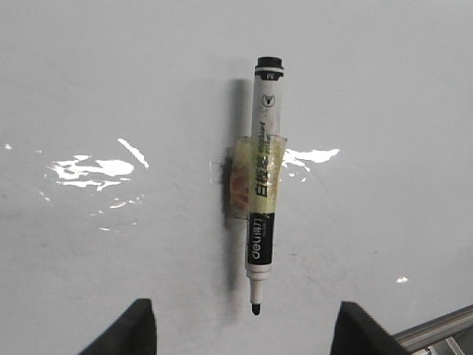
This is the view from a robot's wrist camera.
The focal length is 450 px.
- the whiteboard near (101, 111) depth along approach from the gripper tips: 115 mm
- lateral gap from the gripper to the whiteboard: left by 66 mm
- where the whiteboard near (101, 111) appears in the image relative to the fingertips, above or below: above
